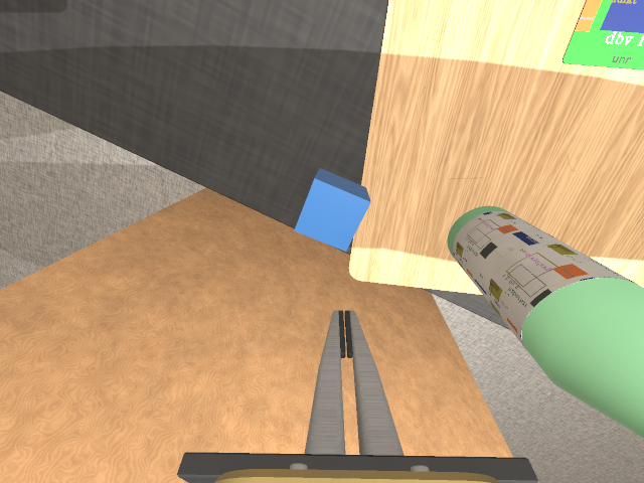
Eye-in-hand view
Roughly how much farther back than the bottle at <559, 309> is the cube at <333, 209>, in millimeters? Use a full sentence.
Subtracting the depth of the bottle at <559, 309> from that of the cube at <333, 209> gives 72 mm.
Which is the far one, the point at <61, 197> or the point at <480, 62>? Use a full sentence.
From the camera's viewpoint, the farther of the point at <61, 197> and the point at <480, 62> is the point at <61, 197>.
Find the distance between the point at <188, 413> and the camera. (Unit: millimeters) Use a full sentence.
The point at <188, 413> has a depth from the camera of 315 mm.
